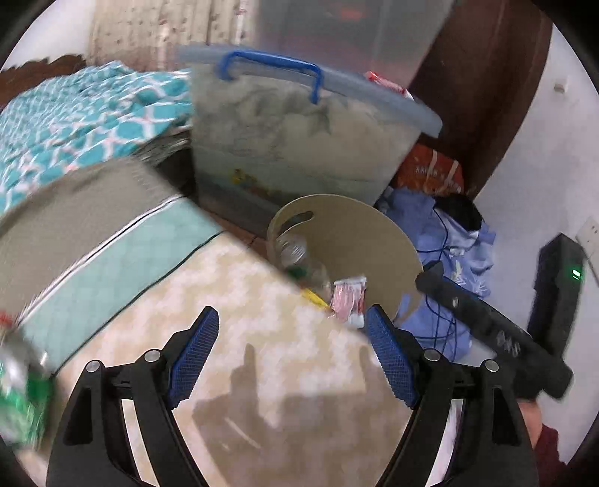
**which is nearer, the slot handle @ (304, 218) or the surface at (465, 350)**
the slot handle @ (304, 218)

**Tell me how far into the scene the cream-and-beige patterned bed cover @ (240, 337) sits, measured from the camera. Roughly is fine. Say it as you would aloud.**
sixteen centimetres

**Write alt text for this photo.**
A black gripper with blue pads is held over a patterned bed, facing a beige bin with a few items in it.

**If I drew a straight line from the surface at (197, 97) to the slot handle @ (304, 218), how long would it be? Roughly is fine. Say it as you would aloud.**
thirty-one centimetres

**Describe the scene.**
A black gripper with blue pads reaches over a bed with a cream-and-beige zigzag cover. Beyond the bed edge is a beige bin holding a clear container and a small packet, next to a large translucent storage box with a blue handle. Blue fabric lies to the right of the bin, and a turquoise patterned cloth is at the upper left.

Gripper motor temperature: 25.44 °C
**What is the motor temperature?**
25.44 °C

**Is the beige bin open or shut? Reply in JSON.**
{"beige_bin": "open"}

